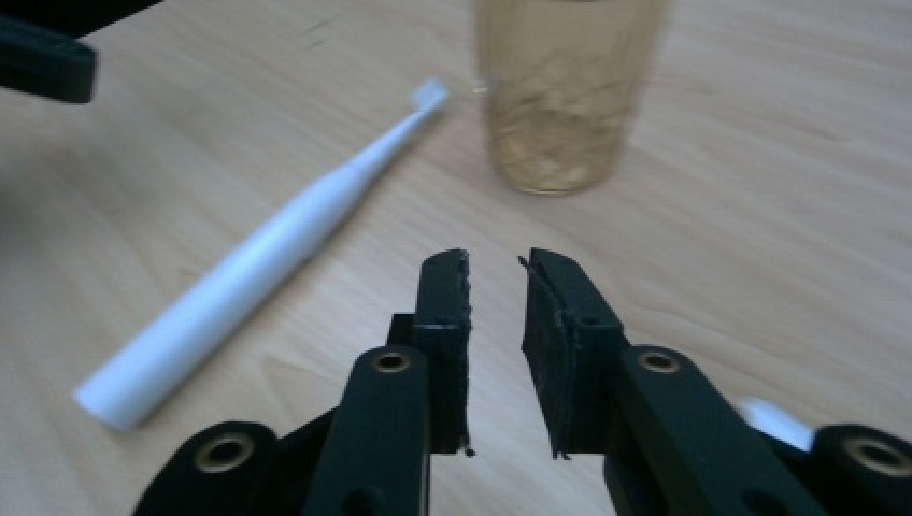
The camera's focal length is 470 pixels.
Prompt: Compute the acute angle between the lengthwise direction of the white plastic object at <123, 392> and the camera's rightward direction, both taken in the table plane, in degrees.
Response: 59°

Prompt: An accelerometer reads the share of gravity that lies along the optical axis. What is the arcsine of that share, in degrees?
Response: 54°

